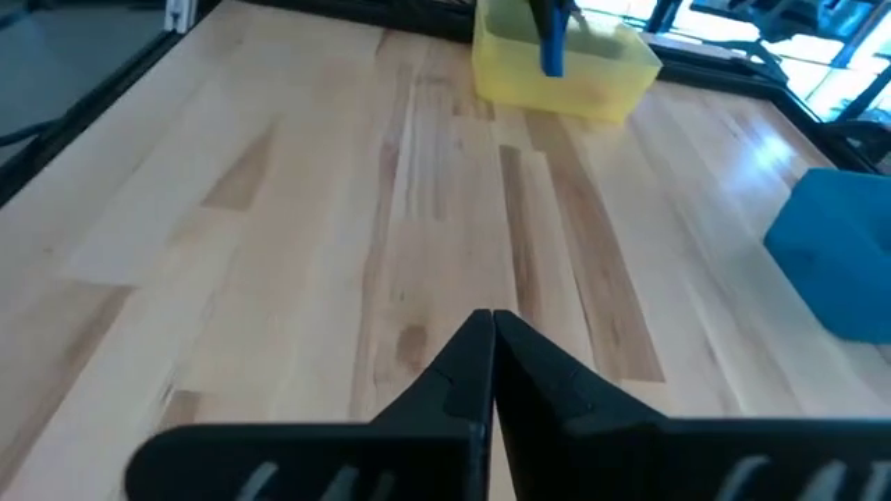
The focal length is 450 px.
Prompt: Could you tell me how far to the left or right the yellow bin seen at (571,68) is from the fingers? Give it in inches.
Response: right by 4.1

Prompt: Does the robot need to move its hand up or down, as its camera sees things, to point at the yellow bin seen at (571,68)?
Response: up

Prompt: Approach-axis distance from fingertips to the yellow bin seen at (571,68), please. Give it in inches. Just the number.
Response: 14.9

